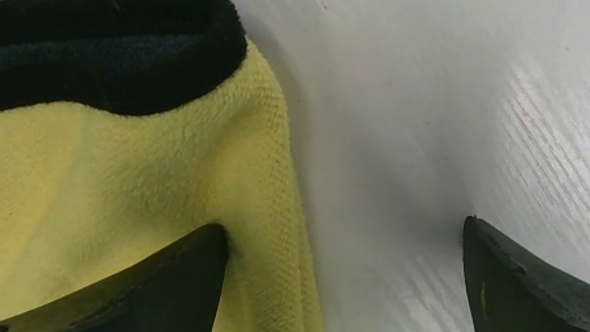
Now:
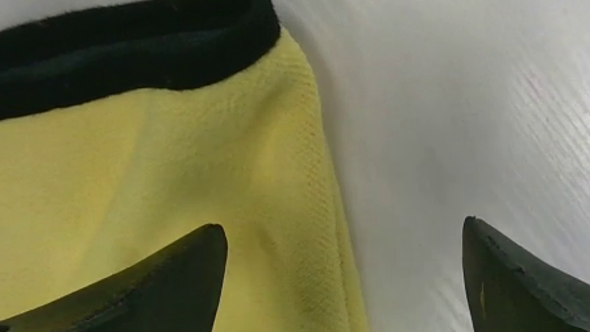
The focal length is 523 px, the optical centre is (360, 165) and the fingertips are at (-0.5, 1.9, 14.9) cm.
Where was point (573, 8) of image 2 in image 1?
[576, 43]
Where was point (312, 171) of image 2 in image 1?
[275, 202]
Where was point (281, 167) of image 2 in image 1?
[241, 197]
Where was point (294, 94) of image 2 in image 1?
[260, 117]
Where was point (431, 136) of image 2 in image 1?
[407, 171]
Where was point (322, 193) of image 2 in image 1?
[285, 224]
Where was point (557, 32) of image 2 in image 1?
[556, 69]
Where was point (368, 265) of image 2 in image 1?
[331, 303]
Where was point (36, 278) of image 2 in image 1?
out of view
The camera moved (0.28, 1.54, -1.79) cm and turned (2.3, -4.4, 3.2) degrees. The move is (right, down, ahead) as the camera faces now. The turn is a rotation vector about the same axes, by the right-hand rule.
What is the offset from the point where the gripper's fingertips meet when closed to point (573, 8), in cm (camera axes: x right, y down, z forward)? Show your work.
Match in image 1: (576, 43)
Lens distortion: small
Corrected for the turn = (576, 43) rotated by (-2.3, 4.4, -3.2) degrees = (616, 48)
Shift in x = 616 - 573 = 43 px
Pixels from centre = 616 - 360 = 256 px
Depth = (focal length * move right - pixels from centre * move ahead) / shift = (523 * 0.28 - 256 * (-1.79)) / 43 = (146.44 - (-458.24)) / 43 = 604.68 / 43 = 14.1 cm
Right of the camera = (x - centre x) * depth / focal length = (573 - 360) * 14.1 / 523 = 5.7 cm
Down from the camera = (y - centre y) * depth / focal length = (8 - 165) * 14.1 / 523 = -4.2 cm
From the fingertips = (right, down, depth) - fingertips = (5.7, -4.2, 14.1) - (-0.5, 1.9, 14.9) = (6.2, -6.1, -0.8) cm
Between the fingers? no
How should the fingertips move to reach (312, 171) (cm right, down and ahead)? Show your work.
Match in image 1: (275, 202)
Lens distortion: small
Corrected for the turn = (275, 202) rotated by (-2.3, 4.4, -3.2) degrees = (318, 226)
Shift in y = 226 - 171 = 55 px
Pixels from centre = 226 - 165 = 61 px
Depth = (focal length * move down - pixels from centre * move ahead) / shift = (523 * 1.54 - 61 * (-1.79)) / 55 = (805.42 - (-109.19)) / 55 = 914.61 / 55 = 16.6 cm
Right of the camera = (x - centre x) * depth / focal length = (312 - 360) * 16.6 / 523 = -1.5 cm
Down from the camera = (y - centre y) * depth / focal length = (171 - 165) * 16.6 / 523 = 0.2 cm
From the fingertips = (right, down, depth) - fingertips = (-1.5, 0.2, 16.6) - (-0.5, 1.9, 14.9) = (-1.0, -1.7, 1.7) cm
Between the fingers? no
